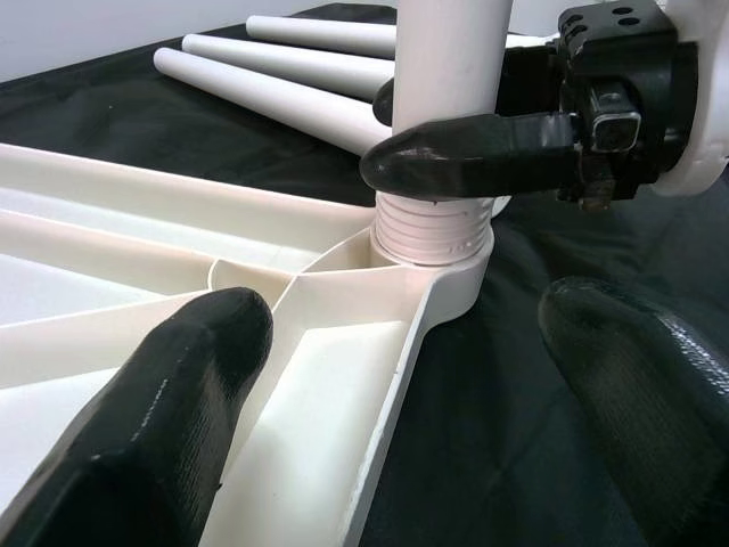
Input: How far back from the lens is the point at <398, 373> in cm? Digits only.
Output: 15.9
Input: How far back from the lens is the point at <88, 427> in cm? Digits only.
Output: 5.7
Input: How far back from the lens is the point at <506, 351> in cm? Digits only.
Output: 21.0
